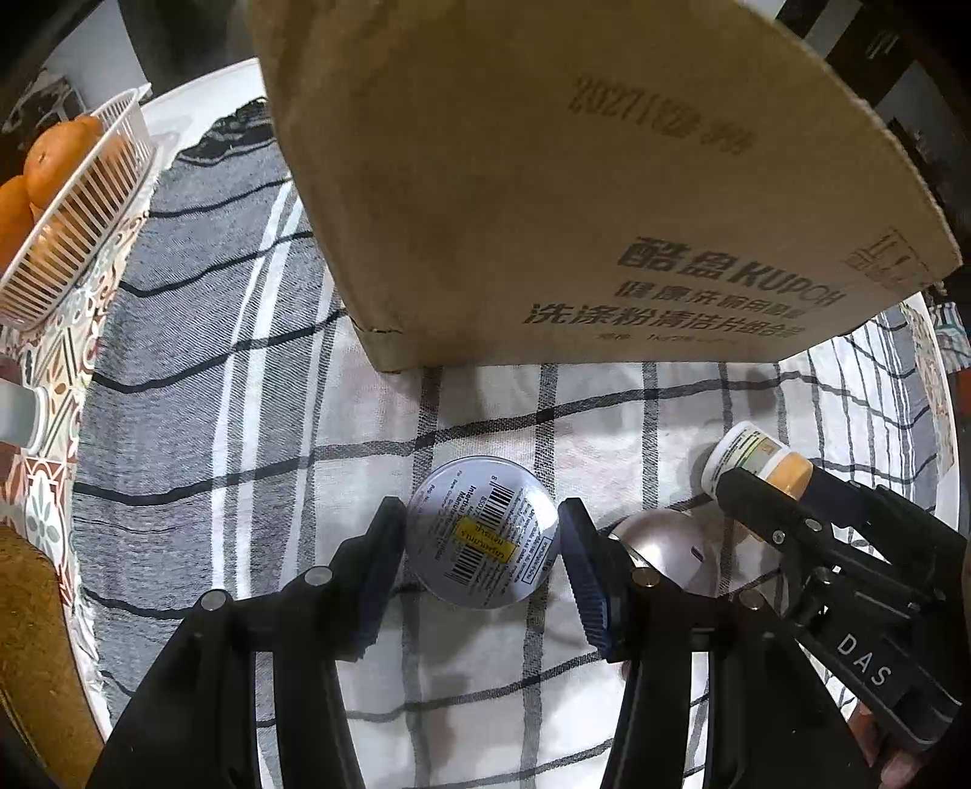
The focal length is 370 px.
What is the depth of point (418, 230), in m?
0.065
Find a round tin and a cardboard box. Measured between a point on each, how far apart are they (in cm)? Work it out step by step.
Round tin: at (480, 538), depth ≈ 11.0 cm
Cardboard box: at (524, 179), depth ≈ 5.3 cm
Gap in the image plane ≈ 7.8 cm
Depth gap = 11.0 - 5.3 = 5.7 cm
Straight-line distance = sqrt(gap in the image plane^2 + depth gap^2) = sqrt(7.8^2 + 5.7^2) = 9.7 cm
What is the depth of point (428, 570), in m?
0.108
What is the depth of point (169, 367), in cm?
14.2
